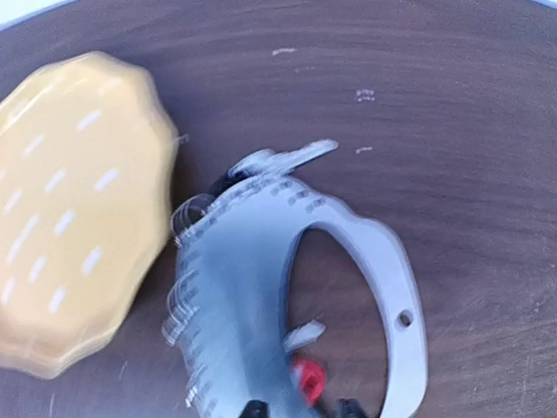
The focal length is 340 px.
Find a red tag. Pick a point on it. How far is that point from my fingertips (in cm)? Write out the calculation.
Where the fingertips would meet: at (302, 415), depth ≈ 9.2 cm
Red tag: at (310, 380), depth ≈ 16.4 cm
Ahead = object depth - fingertip depth = 16.4 - 9.2 = 7.2 cm
Right of the fingertips ≈ 0.5 cm
Down from the fingertips ≈ 2.1 cm
Straight-line distance = √(ahead² + right² + down²) = √(7.2² + 0.5² + 2.1²) = 7.5 cm
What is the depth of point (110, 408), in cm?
16.5
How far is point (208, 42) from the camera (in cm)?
20.0
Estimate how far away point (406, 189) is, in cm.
17.9
